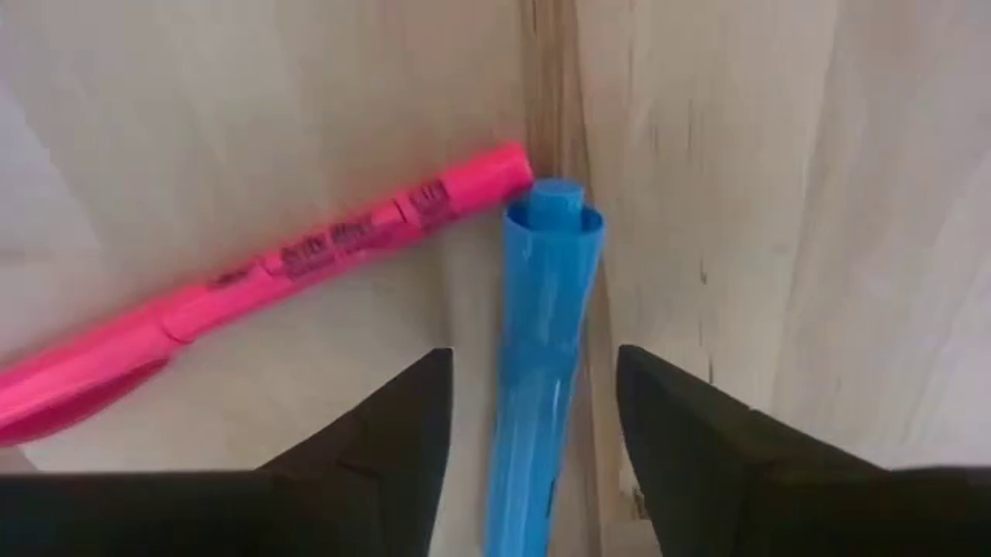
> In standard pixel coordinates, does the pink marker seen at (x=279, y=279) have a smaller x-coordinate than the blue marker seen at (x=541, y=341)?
Yes
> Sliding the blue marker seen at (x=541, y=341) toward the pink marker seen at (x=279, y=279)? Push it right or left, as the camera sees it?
Left
